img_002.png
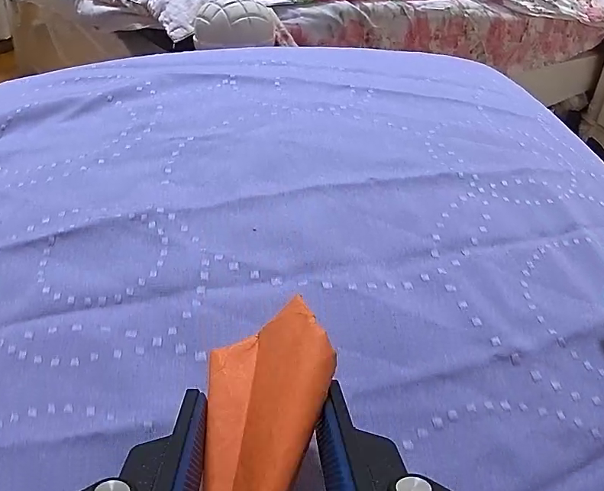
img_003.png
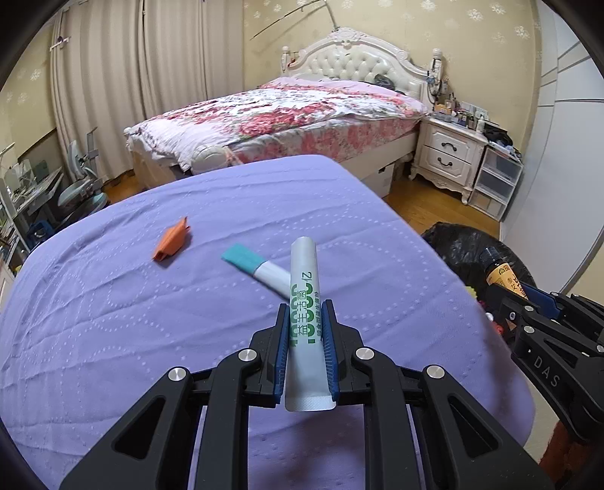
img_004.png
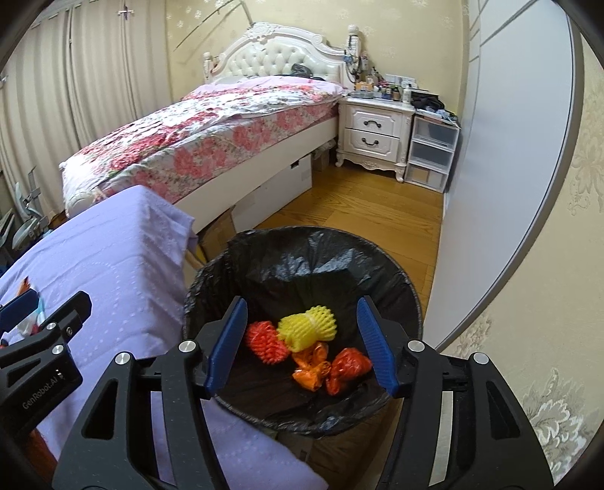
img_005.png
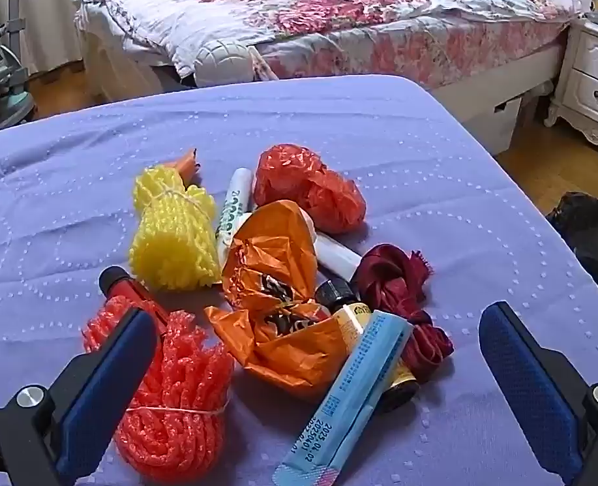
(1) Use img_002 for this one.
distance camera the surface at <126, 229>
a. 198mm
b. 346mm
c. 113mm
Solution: a
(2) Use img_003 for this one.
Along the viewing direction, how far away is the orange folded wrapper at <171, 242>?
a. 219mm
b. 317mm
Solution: a
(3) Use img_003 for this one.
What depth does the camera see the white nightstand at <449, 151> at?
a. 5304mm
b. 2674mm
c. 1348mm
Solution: c
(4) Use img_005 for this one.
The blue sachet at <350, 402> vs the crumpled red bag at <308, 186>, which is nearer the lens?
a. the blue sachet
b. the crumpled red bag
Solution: a
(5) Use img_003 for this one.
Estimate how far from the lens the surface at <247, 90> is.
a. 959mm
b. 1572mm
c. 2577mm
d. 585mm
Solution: c
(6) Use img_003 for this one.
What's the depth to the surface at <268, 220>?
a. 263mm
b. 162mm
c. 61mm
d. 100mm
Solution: a
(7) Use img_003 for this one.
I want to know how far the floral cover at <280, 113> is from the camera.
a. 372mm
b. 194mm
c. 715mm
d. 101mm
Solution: c
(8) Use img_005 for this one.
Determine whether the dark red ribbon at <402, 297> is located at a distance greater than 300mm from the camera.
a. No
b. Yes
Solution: a
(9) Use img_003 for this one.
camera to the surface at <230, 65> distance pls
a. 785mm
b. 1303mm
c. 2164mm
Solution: c
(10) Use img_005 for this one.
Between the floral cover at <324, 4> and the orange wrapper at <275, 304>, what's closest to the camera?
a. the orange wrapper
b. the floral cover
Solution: a
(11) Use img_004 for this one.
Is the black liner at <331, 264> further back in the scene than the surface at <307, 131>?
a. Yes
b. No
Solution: b
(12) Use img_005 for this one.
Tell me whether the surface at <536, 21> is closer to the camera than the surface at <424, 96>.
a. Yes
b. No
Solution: b
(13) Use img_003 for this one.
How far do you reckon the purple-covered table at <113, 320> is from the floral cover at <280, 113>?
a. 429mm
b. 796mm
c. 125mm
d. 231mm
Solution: b
